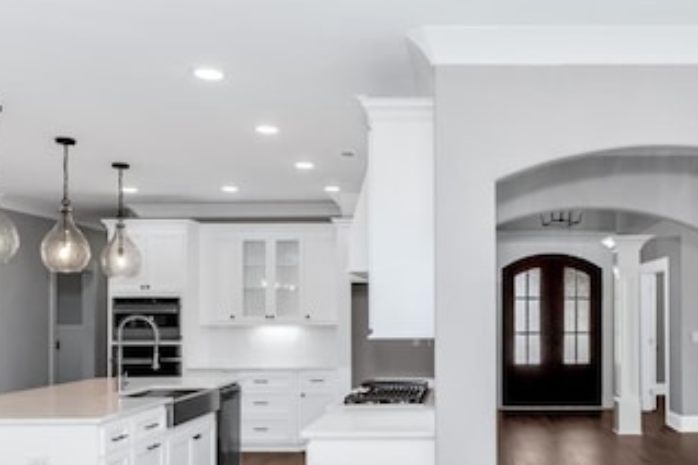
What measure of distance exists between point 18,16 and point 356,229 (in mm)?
1669

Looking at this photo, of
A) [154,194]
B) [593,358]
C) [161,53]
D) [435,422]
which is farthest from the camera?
[593,358]

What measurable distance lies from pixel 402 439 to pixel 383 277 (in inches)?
29.4

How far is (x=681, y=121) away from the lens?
3.00m

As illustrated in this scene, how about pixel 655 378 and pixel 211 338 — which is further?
pixel 655 378

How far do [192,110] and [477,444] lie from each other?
108 inches

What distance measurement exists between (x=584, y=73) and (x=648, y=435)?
5.84 meters

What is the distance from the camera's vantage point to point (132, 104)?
178 inches

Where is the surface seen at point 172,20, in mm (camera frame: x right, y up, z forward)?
(-705, 867, 3293)

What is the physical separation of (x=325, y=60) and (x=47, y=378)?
245 inches

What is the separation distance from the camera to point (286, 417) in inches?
290

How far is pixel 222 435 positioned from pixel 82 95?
9.00 feet

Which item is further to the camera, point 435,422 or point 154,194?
point 154,194

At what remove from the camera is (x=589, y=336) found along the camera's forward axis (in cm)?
989

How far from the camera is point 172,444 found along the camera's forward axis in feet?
15.9

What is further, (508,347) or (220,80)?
(508,347)

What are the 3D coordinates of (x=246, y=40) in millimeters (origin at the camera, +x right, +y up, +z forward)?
(-429, 847, 3469)

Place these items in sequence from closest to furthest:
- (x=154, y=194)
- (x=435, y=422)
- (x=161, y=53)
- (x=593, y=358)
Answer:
(x=435, y=422) < (x=161, y=53) < (x=154, y=194) < (x=593, y=358)

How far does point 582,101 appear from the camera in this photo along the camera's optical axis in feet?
10.1

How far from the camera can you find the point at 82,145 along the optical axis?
561 centimetres

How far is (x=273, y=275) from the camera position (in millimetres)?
7616

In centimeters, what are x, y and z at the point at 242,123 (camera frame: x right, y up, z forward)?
(-65, 68, 491)

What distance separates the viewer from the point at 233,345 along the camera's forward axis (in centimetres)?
797
